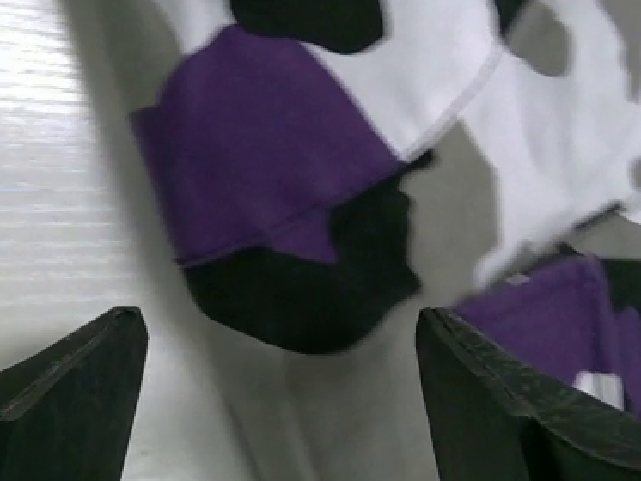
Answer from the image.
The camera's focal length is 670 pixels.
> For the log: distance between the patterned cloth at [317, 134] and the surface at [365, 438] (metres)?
Best guess: 0.08 m.
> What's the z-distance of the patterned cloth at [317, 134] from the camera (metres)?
Around 0.16 m.
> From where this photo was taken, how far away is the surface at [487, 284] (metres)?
That's 0.18 m.
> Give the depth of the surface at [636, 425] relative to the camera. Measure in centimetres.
I'd say 8 cm.
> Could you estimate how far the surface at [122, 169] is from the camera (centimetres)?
The depth is 18 cm.
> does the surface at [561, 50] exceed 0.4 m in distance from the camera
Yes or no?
no
